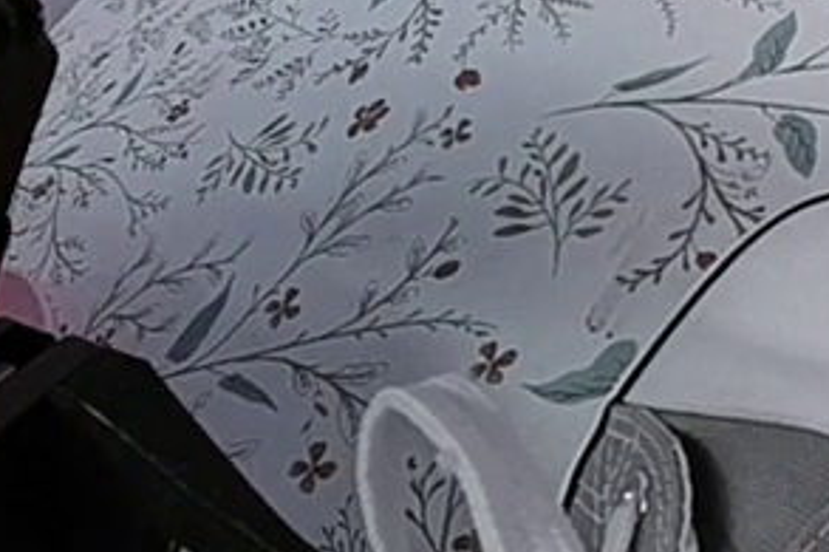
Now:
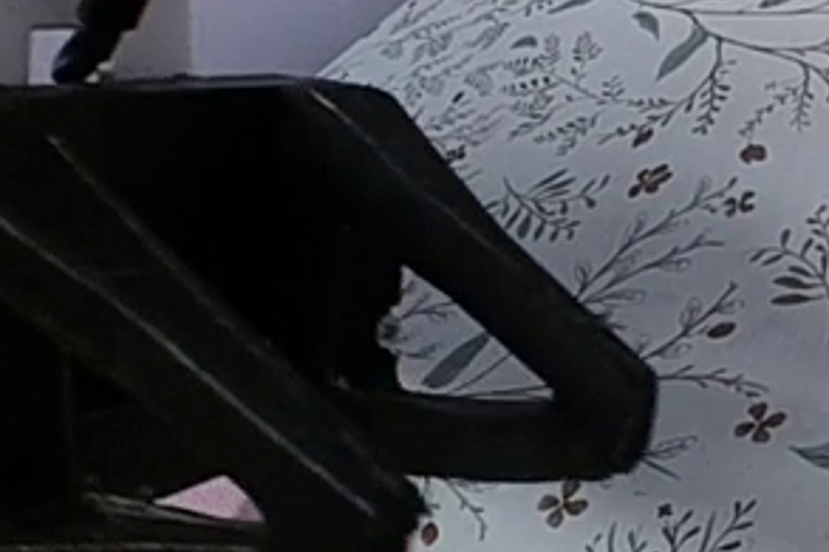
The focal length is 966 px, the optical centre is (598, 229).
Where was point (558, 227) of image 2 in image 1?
[282, 177]
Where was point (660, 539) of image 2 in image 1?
[409, 494]
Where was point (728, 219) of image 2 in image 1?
[446, 151]
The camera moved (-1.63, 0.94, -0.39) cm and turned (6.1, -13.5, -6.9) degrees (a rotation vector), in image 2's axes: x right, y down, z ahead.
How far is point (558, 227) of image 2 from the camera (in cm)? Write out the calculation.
Same point in image 1: (282, 177)
Lens distortion: too large to triangulate
Estimated depth: about 34.7 cm
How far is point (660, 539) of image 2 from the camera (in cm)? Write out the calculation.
Same point in image 1: (409, 494)
Lens distortion: too large to triangulate
Estimated depth: about 21.9 cm
